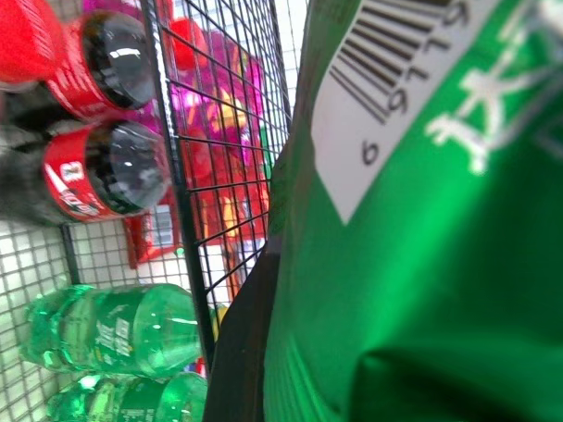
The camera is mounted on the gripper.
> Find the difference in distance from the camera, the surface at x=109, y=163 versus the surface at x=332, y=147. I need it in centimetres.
~14.5 cm.
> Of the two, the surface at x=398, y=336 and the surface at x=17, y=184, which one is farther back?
The surface at x=17, y=184.
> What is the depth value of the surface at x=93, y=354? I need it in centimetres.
~22.3 cm.
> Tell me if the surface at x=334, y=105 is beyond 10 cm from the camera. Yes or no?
No.
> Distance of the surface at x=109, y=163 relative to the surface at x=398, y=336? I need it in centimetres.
~20.0 cm.
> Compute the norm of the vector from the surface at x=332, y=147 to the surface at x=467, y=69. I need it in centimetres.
~2.2 cm.
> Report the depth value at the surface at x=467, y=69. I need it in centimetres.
~4.4 cm.
